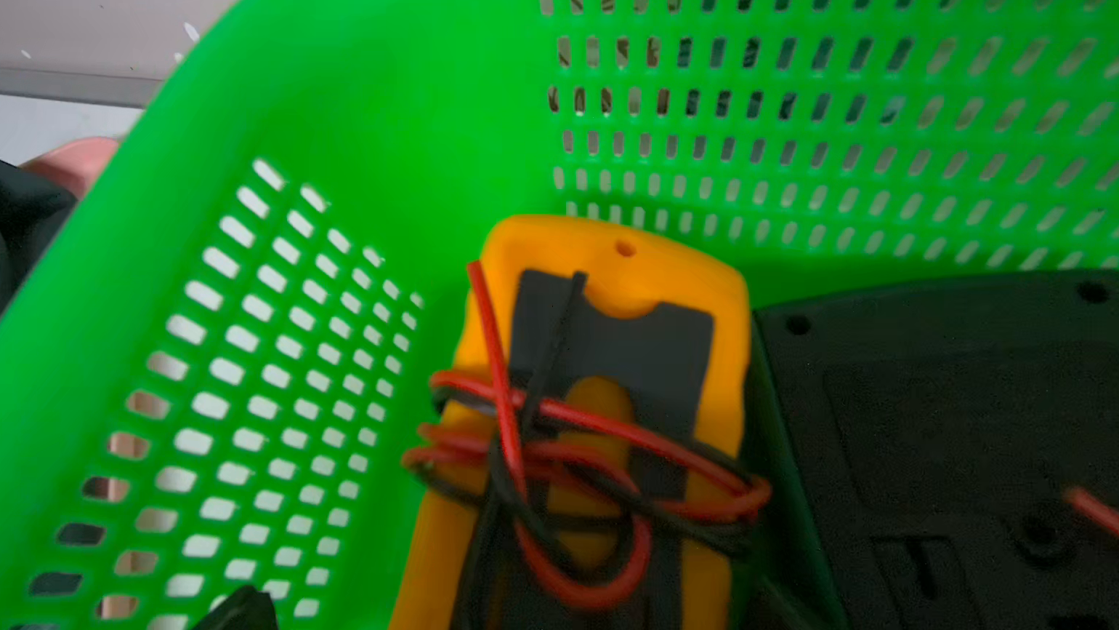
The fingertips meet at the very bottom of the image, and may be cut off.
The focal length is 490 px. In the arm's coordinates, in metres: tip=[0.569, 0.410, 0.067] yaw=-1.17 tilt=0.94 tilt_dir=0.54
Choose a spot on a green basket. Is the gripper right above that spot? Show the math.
Green basket: pixel (853, 90)
Spot straight below the gripper: (507, 610)
Gap right in the image: about 0.078 m
Gap up in the image: about 0.093 m
Image right, in the arm's axes = (cos(yaw), sin(yaw)) = (cos(-1.17), sin(-1.17)) = (0.390, -0.921)
Image up, in the arm's axes = (-sin(yaw), cos(yaw)) = (0.921, 0.390)
Move = gap right * image right + gap up * image up = 0.078 * (0.390, -0.921) + 0.093 * (0.921, 0.390) = (0.116, -0.036) m
New position = tip + move = (0.569, 0.410) + (0.116, -0.036) = (0.685, 0.374) m
Distance to move = sqrt(0.116^2 + (-0.036)^2) = 0.121 m
Lined up (within 0.02 m)? 0.121 >= 0.02, so no
